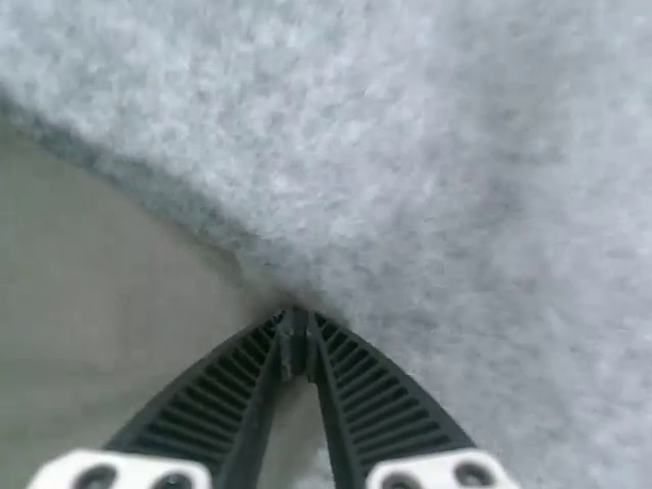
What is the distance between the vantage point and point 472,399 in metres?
0.163

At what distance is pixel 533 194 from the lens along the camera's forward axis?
15.7 centimetres

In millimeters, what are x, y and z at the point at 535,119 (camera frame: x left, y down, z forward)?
(-66, -42, 154)

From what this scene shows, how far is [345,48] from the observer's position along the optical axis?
0.136 metres

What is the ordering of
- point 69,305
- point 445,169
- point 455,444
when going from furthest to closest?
point 445,169 → point 69,305 → point 455,444

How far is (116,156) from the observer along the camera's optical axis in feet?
0.413

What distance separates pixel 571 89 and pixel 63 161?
0.157m

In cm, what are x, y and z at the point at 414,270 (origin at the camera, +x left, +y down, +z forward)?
(-2.6, 0.8, 15.1)

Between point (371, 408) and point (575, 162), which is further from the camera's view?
point (575, 162)

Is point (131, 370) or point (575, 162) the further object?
point (575, 162)

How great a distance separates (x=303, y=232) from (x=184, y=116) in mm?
47

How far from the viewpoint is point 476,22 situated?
144 mm

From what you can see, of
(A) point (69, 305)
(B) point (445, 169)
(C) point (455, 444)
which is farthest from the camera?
(B) point (445, 169)

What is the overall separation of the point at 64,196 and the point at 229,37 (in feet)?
0.201

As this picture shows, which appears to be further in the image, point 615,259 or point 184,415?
point 615,259

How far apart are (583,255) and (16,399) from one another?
0.183 meters

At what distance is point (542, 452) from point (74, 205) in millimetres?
178

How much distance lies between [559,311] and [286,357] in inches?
4.08

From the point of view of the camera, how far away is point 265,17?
0.427 feet

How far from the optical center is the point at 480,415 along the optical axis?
165mm

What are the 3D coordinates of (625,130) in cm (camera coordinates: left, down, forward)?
(-10.2, -4.0, 16.2)

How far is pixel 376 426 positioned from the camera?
0.290ft

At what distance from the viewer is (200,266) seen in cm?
12.8
